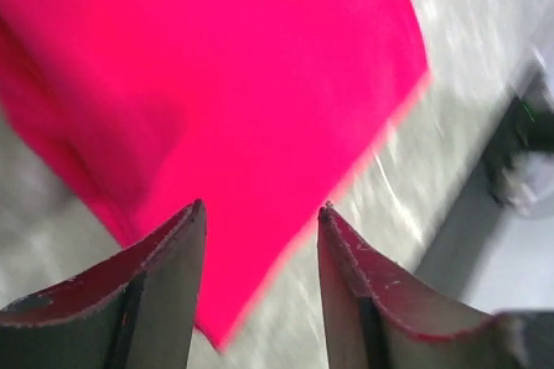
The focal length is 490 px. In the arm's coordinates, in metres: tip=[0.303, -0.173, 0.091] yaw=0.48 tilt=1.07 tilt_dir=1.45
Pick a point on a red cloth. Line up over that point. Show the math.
Red cloth: pixel (189, 29)
Going straight down, the gripper lands at: (154, 195)
Gap right in the picture ≈ 0.014 m
Gap up in the picture ≈ 0.066 m
Picture right, in the arm's axes = (cos(yaw), sin(yaw)) = (cos(0.48), sin(0.48)) = (0.887, 0.462)
Picture up, in the arm's axes = (-sin(yaw), cos(yaw)) = (-0.462, 0.887)
Move = gap right × picture right + gap up × picture up = 0.014 × (0.887, 0.462) + 0.066 × (-0.462, 0.887) = (-0.018, 0.065) m
Target = tip + move = (0.303, -0.173) + (-0.018, 0.065) = (0.285, -0.108) m
Distance to move = √((-0.018)² + 0.065²) = 0.067 m
Lined up before moving (within 0.02 m)? 0.067 ≥ 0.02, so no
